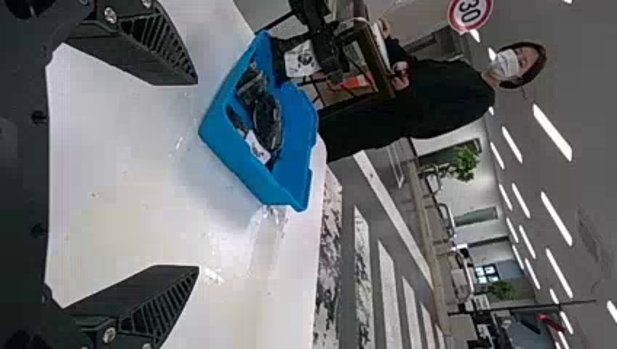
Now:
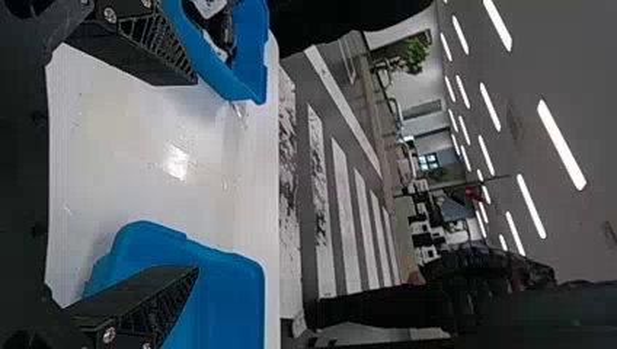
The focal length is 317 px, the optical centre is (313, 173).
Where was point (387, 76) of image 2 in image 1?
[436, 181]
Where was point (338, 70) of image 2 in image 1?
[386, 174]
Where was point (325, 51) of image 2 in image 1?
[373, 156]
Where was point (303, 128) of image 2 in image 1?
[348, 231]
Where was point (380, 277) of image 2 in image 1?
out of view
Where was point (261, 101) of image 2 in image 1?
[301, 207]
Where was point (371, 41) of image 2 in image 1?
[419, 148]
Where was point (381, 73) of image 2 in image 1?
[430, 178]
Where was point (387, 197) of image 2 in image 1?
[441, 313]
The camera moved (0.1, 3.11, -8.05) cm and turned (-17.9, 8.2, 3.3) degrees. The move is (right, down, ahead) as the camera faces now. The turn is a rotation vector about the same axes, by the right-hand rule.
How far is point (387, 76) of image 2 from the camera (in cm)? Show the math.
Same point in image 1: (436, 181)
Lens distortion: small
Corrected for the turn = (436, 181) rotated by (17.9, -8.2, -3.3) degrees = (388, 75)
Disparity in x = 388 - 387 = 1 px, too small to triangulate
Depth by eye ≈ 835.1 cm
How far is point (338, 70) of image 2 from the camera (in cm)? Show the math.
Same point in image 1: (386, 174)
Lens distortion: small
Corrected for the turn = (386, 174) rotated by (17.9, -8.2, -3.3) degrees = (339, 70)
Disparity in x = 339 - 338 = 1 px, too small to triangulate
Depth by eye ≈ 550.6 cm
